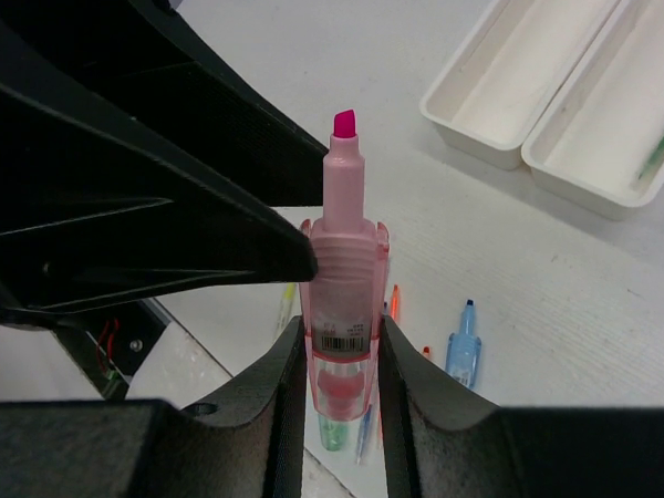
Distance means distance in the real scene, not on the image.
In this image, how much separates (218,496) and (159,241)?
0.252 ft

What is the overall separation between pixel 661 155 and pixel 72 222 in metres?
0.41

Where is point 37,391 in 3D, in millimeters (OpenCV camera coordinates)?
(-368, 177, 545)

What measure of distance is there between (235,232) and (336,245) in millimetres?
27

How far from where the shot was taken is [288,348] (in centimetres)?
11.3

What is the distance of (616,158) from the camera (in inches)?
14.16

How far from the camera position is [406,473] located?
2.91 inches

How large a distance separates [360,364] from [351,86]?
420 millimetres

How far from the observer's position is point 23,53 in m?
0.09

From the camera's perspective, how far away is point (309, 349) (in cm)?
14.1

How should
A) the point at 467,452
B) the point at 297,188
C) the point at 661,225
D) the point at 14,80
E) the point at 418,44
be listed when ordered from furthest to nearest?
the point at 418,44 → the point at 661,225 → the point at 297,188 → the point at 14,80 → the point at 467,452

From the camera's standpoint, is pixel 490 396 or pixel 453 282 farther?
pixel 453 282

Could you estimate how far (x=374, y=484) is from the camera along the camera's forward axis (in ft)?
1.19

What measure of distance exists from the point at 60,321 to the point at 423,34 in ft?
1.68

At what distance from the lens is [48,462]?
0.103ft

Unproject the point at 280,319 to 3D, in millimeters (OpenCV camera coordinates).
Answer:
(-52, 71, 442)

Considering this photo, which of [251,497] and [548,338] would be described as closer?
[251,497]

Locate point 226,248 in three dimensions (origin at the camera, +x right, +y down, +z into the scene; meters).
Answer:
(-0.027, 0.000, 0.113)

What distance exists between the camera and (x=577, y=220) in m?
0.36

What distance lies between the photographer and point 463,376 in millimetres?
350

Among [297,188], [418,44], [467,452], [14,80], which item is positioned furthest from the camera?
[418,44]

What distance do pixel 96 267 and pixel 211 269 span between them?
0.03 meters

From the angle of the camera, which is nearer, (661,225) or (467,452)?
(467,452)
